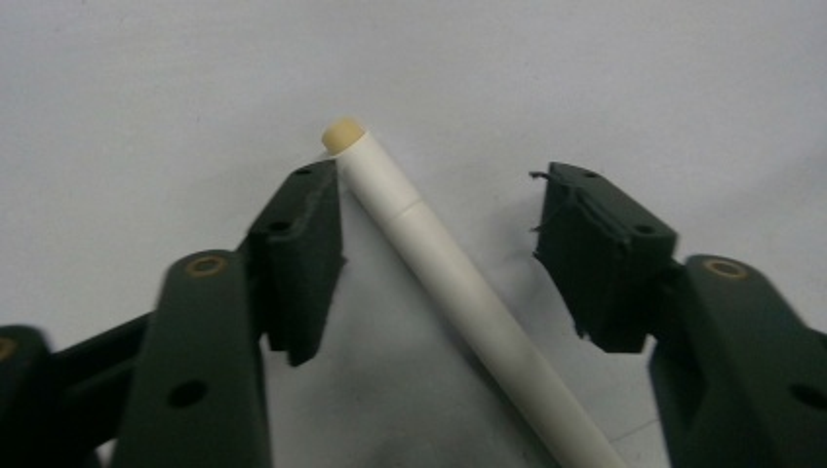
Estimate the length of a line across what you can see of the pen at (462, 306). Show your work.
True size ≈ 1.3 cm
Edge pixels: (448, 318), (490, 286)
Size in the image = √((490 − 448)² + (318 − 286)²) = 53 px
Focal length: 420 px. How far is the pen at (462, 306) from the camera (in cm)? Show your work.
Distance = focal length × true size ÷ size in the image = 420 × 1.3 ÷ 53 = 10.3 cm
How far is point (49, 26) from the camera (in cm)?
11.7
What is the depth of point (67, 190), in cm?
11.2
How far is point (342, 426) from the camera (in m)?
0.106
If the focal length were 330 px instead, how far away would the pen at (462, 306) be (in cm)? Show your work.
Distance = focal length × true size ÷ size in the image = 330 × 1.3 ÷ 53 = 8.1 cm
